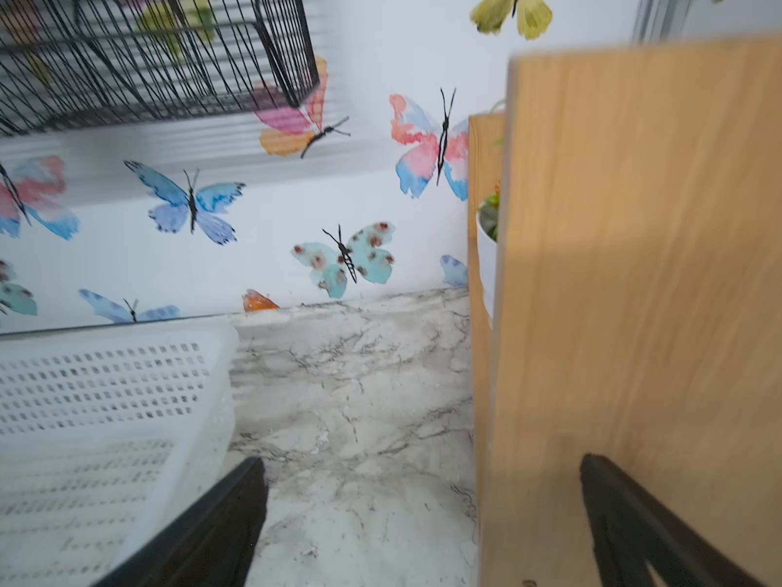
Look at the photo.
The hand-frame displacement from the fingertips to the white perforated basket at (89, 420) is 35 centimeters to the left, 18 centimeters down and 19 centimeters forward.
